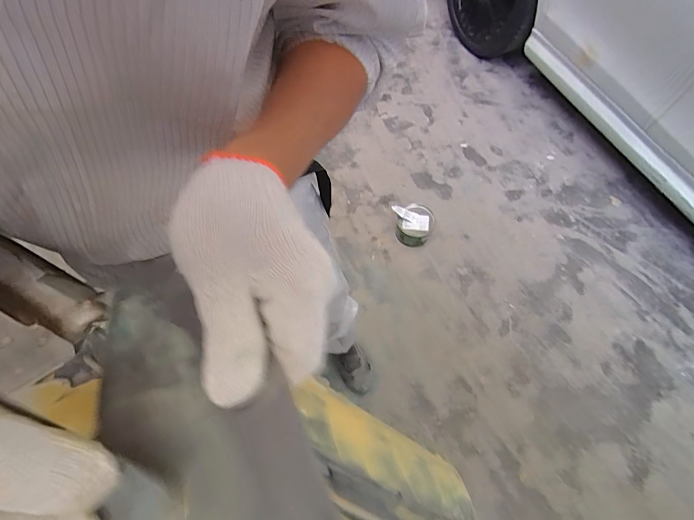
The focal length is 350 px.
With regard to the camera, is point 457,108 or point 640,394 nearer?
point 640,394

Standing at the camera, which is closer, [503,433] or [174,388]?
[174,388]

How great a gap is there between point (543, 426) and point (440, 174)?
1030mm

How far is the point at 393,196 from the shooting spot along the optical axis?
60.02 inches

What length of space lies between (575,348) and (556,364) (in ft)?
0.354

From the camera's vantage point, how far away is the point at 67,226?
0.287m

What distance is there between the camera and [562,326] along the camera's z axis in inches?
51.44

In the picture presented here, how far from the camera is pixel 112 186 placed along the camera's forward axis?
0.276 metres

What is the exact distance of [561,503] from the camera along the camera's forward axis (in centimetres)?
107.1

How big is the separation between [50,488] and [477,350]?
129.2 centimetres

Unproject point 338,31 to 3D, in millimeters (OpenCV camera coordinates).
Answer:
(-6, -182, 278)

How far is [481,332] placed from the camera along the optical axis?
1.260 metres

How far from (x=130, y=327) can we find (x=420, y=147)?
1566mm

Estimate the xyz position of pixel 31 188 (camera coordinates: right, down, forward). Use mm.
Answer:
(-232, -53, 257)

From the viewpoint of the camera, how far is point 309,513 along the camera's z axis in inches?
4.65

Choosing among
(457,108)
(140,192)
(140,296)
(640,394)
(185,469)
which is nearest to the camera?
(185,469)

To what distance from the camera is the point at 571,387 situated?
121.0cm

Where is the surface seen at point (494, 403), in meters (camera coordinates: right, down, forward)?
(0.501, 0.489, 1.188)

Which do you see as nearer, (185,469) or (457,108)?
(185,469)

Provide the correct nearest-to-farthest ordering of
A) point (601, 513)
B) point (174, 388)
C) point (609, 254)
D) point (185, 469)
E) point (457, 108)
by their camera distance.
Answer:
point (185, 469) < point (174, 388) < point (601, 513) < point (609, 254) < point (457, 108)

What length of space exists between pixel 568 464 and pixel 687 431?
45.1 cm

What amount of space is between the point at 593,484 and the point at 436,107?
5.165ft

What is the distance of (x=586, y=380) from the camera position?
1207 millimetres
